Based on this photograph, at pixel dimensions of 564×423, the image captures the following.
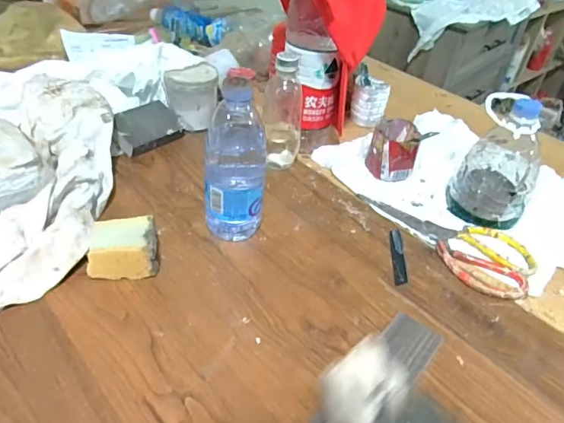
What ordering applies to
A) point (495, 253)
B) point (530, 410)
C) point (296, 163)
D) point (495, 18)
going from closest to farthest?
point (530, 410) → point (495, 253) → point (296, 163) → point (495, 18)

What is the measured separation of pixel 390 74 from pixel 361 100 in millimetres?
298

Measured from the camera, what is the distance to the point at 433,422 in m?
0.367

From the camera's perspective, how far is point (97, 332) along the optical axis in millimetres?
444

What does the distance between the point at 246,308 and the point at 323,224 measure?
17.9 centimetres

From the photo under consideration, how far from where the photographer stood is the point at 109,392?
1.300 ft

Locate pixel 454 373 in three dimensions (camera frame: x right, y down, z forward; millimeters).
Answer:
(169, 159, 440)

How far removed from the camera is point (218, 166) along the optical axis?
0.498 meters

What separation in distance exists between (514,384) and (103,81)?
0.705 m

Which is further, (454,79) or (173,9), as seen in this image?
(454,79)

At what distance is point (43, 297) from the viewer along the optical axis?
0.473m

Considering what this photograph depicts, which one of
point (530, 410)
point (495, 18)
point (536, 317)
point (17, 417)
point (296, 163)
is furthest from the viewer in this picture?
point (495, 18)

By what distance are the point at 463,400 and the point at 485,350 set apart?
0.230 feet

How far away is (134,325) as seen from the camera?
45.4 centimetres

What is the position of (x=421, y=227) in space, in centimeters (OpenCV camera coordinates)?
(18.8, 2.1, 60.6)

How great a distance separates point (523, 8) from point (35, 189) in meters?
1.642

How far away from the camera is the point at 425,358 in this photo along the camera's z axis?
17.10 inches

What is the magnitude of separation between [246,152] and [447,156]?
415mm

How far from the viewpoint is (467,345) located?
468 millimetres

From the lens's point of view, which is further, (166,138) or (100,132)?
(166,138)

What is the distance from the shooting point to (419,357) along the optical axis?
434mm

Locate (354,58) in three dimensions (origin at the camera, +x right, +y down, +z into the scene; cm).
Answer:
(9.9, -20.9, 61.4)
